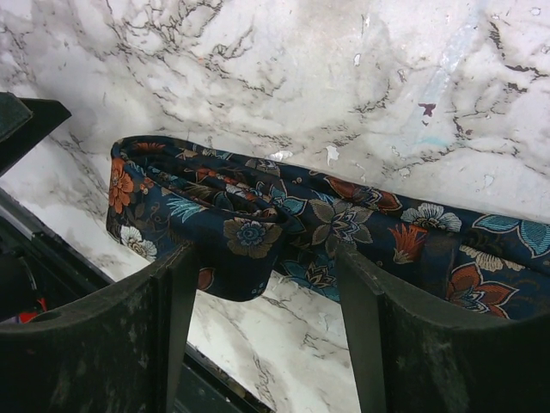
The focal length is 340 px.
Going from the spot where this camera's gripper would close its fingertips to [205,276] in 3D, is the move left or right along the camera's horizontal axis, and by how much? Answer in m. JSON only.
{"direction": "left", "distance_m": 0.027}

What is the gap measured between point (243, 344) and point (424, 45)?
0.660 feet

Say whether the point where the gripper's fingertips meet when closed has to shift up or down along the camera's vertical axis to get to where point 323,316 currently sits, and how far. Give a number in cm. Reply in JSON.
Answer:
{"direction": "down", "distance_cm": 4.1}

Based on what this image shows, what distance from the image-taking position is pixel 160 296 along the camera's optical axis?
0.337 feet

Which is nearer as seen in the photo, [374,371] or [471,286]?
[374,371]

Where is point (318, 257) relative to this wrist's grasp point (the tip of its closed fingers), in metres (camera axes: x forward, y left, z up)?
(0.022, -0.026, -0.005)

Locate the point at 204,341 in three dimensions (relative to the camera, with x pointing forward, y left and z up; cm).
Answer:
(24.6, 5.3, -9.7)

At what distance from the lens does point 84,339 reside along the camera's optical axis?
0.064m

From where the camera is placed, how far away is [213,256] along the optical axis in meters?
0.149

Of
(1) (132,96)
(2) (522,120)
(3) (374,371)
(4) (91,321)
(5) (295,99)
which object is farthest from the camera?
(1) (132,96)

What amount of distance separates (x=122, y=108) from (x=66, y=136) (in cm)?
7.6

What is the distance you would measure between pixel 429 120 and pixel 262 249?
0.091 m

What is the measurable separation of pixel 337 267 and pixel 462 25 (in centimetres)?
10.8

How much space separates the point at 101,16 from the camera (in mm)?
222

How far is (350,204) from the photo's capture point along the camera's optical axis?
15.6cm

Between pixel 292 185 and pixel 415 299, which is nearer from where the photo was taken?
pixel 415 299

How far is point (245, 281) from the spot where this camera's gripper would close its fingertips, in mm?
17

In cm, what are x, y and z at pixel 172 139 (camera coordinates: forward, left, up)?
(20.4, 6.4, 4.2)

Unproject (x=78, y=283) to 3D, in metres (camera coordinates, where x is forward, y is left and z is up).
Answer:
(0.318, 0.189, -0.071)

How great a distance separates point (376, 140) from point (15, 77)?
1.035 ft

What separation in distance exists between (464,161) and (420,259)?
0.045m

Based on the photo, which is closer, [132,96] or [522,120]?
[522,120]

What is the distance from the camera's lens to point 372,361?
0.296ft

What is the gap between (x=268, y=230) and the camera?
0.147 metres

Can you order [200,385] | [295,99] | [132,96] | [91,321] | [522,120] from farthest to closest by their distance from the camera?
1. [200,385]
2. [132,96]
3. [295,99]
4. [522,120]
5. [91,321]

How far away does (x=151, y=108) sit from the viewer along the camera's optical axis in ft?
0.718

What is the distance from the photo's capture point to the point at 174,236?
0.152 m
